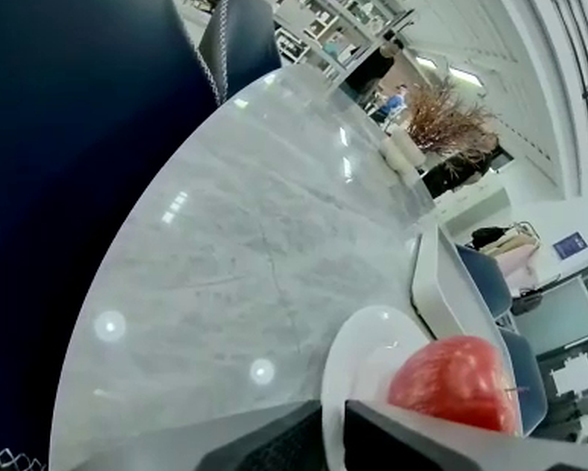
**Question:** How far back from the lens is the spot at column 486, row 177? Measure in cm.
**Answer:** 315.9 cm.

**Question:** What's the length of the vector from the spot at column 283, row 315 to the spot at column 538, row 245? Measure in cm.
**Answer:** 367.7 cm.

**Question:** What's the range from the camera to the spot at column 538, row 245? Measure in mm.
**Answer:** 2031 mm.

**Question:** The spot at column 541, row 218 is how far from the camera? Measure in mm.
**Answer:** 2364 mm.

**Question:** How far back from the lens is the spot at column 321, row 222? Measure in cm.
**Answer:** 19.7 cm.

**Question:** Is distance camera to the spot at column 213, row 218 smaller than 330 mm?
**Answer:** Yes.

